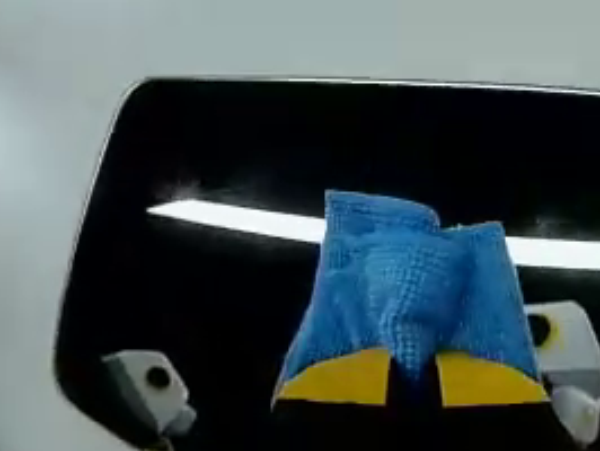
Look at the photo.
> Find the real distance, not the image one, between pixel <422, 84> and pixel <481, 39>. Roughly is fine. Don't use digits.
three centimetres
> Give me the range from the camera to pixel <481, 39>. Roughly is fine. Don't use digits.
fifteen centimetres
> Along the viewing direction, how far away is pixel <422, 84>? Roughly is fine. Don't use digits.
fifteen centimetres
> Work out how far pixel <71, 158> is from the camera's viewpoint. Roughly is fine. Don't use digits.
twenty-three centimetres
> Q: distance between pixel <53, 393> and pixel <472, 370>? Roughly is fine. Don't use digits.
twenty centimetres
> How far is pixel <562, 258> away from pixel <454, 52>? Roughly is fine. Don't use digits.
eight centimetres
> Could you estimate how far pixel <454, 52> is from the camera? Roughly is fine. Don't use digits.
fifteen centimetres
> Compare the depth of pixel <472, 370> and pixel <562, 258>. Which is farther?
pixel <562, 258>
